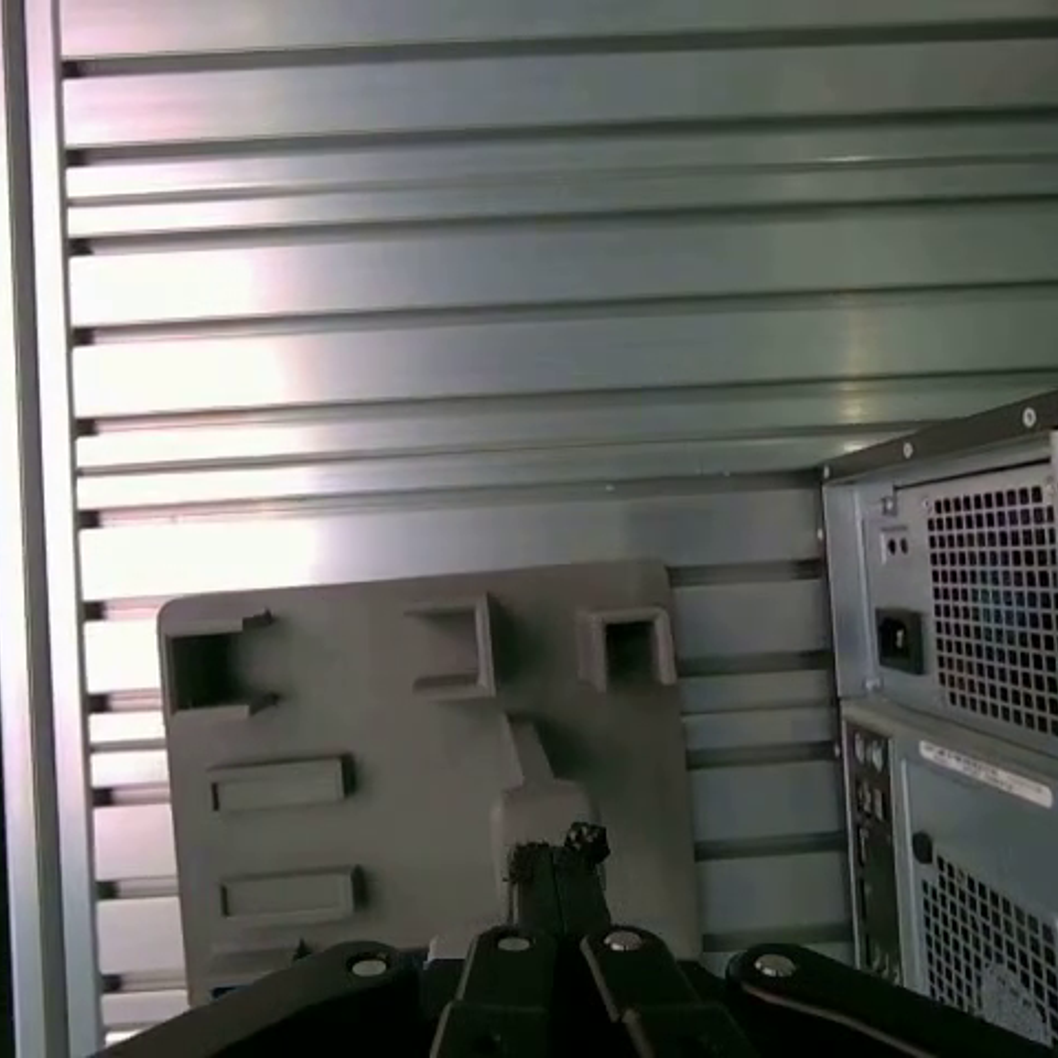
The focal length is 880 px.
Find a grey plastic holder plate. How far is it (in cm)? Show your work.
Location: (355, 726)
Opposite edges: (172, 801), (684, 757)
Size in pixels = sqrt((684 - 172)^2 + (801 - 757)^2) = 514 px
Physical size ≈ 21.7 cm
Distance from the camera = focal length * physical size / size in pixels = 880 * 21.7 / 514 = 37.2 cm
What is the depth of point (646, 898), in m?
0.368
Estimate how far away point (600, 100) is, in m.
0.385
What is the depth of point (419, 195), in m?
0.383
